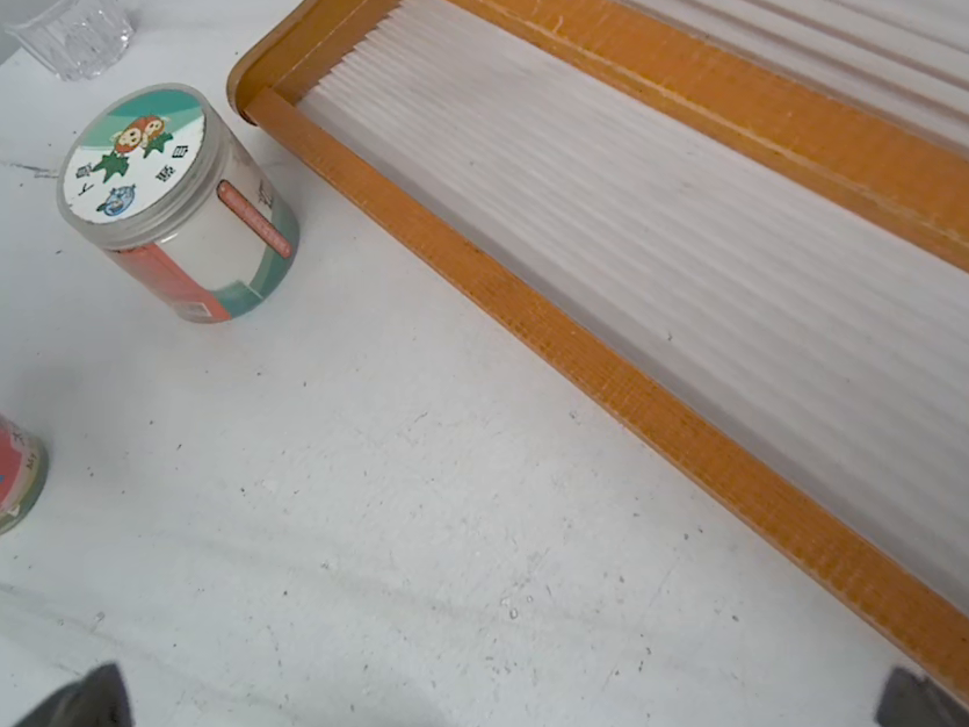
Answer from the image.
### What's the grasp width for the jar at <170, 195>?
0.078m.

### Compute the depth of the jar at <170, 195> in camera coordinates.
0.354m.

